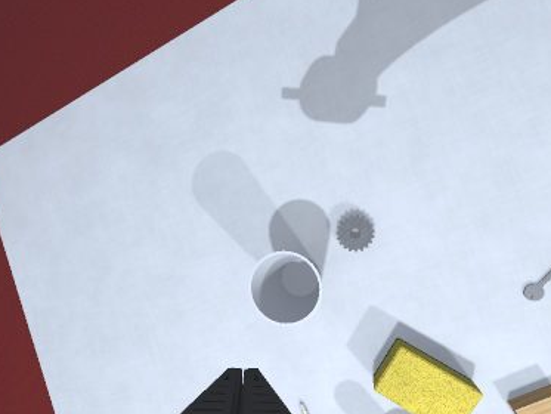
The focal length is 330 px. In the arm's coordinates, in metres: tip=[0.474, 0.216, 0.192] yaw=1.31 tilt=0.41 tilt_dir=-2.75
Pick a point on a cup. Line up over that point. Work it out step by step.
Cup: pixel (285, 289)
Spot straight below the gripper: (318, 286)
Error right in the image: about -0.048 m
Error up in the image: about -0.013 m
Image right, in the arm's axes = (cos(yaw), sin(yaw)) = (cos(1.31), sin(1.31)) = (0.258, 0.966)
Image up, in the arm's axes = (-sin(yaw), cos(yaw)) = (-0.966, 0.258)
Move = error right * image right + error up * image up = -0.048 * (0.258, 0.966) + (-0.013) * (-0.966, 0.258) = (0.000, -0.050) m
Target = tip + move = (0.474, 0.216) + (0.000, -0.050) = (0.474, 0.166) m
Length of the move = sqrt(0.000^2 + (-0.050)^2) = 0.050 m
Lined up already (within 0.02 m)? 0.050 >= 0.02, so no
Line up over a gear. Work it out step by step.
Gear: pixel (355, 225)
Spot straight below the gripper: (318, 286)
Error right in the image: about 0.039 m
Error up in the image: about 0.070 m
Image right, in the arm's axes = (cos(yaw), sin(yaw)) = (cos(1.31), sin(1.31)) = (0.258, 0.966)
Image up, in the arm's axes = (-sin(yaw), cos(yaw)) = (-0.966, 0.258)
Move = error right * image right + error up * image up = 0.039 * (0.258, 0.966) + 0.070 * (-0.966, 0.258) = (-0.058, 0.056) m
Target = tip + move = (0.474, 0.216) + (-0.058, 0.056) = (0.416, 0.272) m
Length of the move = sqrt((-0.058)^2 + 0.056^2) = 0.081 m
Lined up already (within 0.02 m)? 0.081 >= 0.02, so no
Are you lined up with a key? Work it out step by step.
Key: pixel (538, 289)
Spot straight below the gripper: (318, 286)
Error right in the image: about 0.235 m
Error up in the image: about 0.001 m
Image right, in the arm's axes = (cos(yaw), sin(yaw)) = (cos(1.31), sin(1.31)) = (0.258, 0.966)
Image up, in the arm's axes = (-sin(yaw), cos(yaw)) = (-0.966, 0.258)
Move = error right * image right + error up * image up = 0.235 * (0.258, 0.966) + 0.001 * (-0.966, 0.258) = (0.060, 0.227) m
Target = tip + move = (0.474, 0.216) + (0.060, 0.227) = (0.534, 0.443) m
Length of the move = sqrt(0.060^2 + 0.227^2) = 0.235 m
Lined up (within 0.02 m)? 0.235 >= 0.02, so no
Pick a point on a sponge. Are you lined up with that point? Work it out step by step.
Sponge: pixel (426, 388)
Spot straight below the gripper: (318, 286)
Error right in the image: about 0.119 m
Error up in the image: about -0.111 m
Image right, in the arm's axes = (cos(yaw), sin(yaw)) = (cos(1.31), sin(1.31)) = (0.258, 0.966)
Image up, in the arm's axes = (-sin(yaw), cos(yaw)) = (-0.966, 0.258)
Move = error right * image right + error up * image up = 0.119 * (0.258, 0.966) + (-0.111) * (-0.966, 0.258) = (0.138, 0.086) m
Target = tip + move = (0.474, 0.216) + (0.138, 0.086) = (0.612, 0.302) m
Length of the move = sqrt(0.138^2 + 0.086^2) = 0.163 m
Lined up (within 0.02 m)? 0.163 >= 0.02, so no
